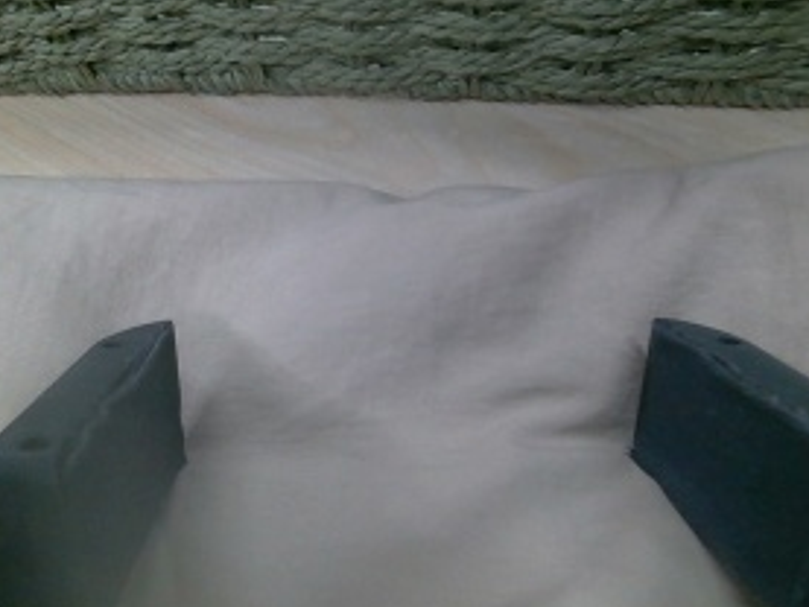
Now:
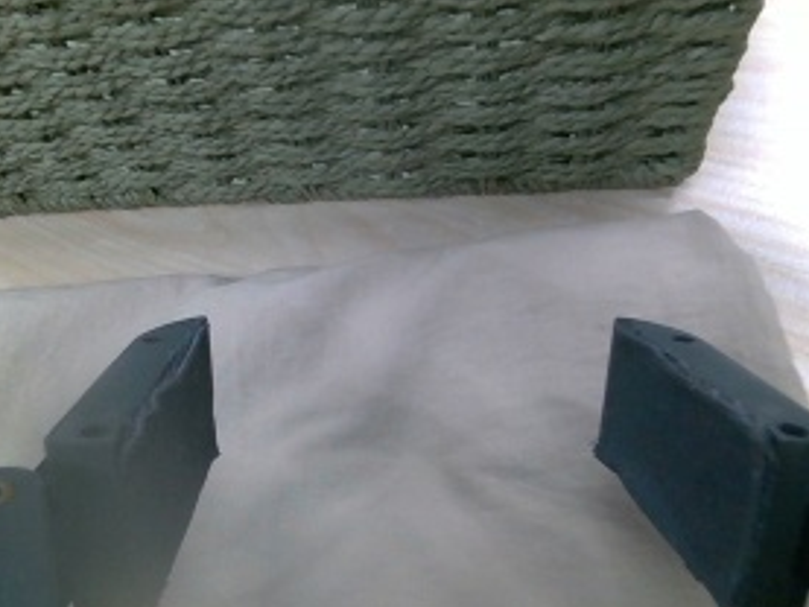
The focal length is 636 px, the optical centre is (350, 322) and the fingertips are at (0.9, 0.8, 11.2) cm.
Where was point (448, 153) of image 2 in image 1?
[676, 41]
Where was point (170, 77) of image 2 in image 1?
out of view
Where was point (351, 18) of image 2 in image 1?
out of view
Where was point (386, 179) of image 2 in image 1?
[579, 74]
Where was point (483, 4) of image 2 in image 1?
out of view
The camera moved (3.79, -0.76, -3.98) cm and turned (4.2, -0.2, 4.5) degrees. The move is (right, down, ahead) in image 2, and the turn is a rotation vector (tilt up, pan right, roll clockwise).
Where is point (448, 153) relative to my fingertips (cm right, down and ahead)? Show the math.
In image 1: (676, 41)
Lens distortion: small
Corrected for the turn = (676, 41) rotated by (-4.2, 0.2, -4.5) degrees = (648, 71)
Disparity in x = 648 − 448 = 200 px
Pixels from centre = 648 − 350 = 298 px
Depth = (focal length × move right − pixels from centre × move ahead) ÷ disparity = (636 × 3.79 − 298 × (-3.98)) ÷ 200 = (2410.44 − (-1186.04)) ÷ 200 = 3596.48 ÷ 200 = 18.0 cm
Right of the camera = (x − centre x) × depth ÷ focal length = (448 − 350) × 18.0 ÷ 636 = 2.8 cm
Down from the camera = (y − centre y) × depth ÷ focal length = (153 − 322) × 18.0 ÷ 636 = -4.8 cm
From the fingertips = (right, down, depth) − fingertips = (2.8, -4.8, 18.0) − (0.9, 0.8, 11.2) = (1.9, -5.6, 6.8) cm
Between the fingers? no
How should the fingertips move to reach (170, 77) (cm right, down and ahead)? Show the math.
In image 1: out of view, so can't triangulate
Estimated depth ≈ 16.1 cm
Right of the camera = (x − centre x) × depth ÷ focal length = (170 − 350) × 16.1 ÷ 636 = -4.6 cm
Down from the camera = (y − centre y) × depth ÷ focal length = (77 − 322) × 16.1 ÷ 636 = -6.2 cm
From the fingertips = (right, down, depth) − fingertips = (-4.6, -6.2, 16.1) − (0.9, 0.8, 11.2) = (-5.5, -7.0, 4.9) cm
Between the fingers? no
